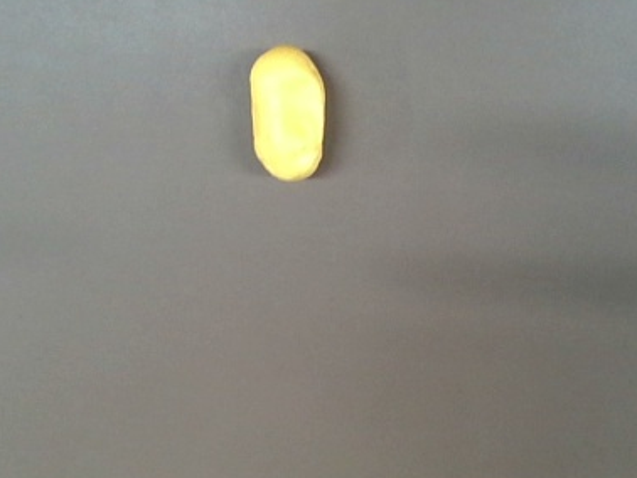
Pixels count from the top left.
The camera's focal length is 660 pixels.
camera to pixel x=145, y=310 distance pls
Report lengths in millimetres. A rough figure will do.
It's roughly 563mm from the lens.
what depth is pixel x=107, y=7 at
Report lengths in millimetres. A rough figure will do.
501mm from the camera.
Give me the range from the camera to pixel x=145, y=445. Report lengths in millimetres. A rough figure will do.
Looks like 599mm.
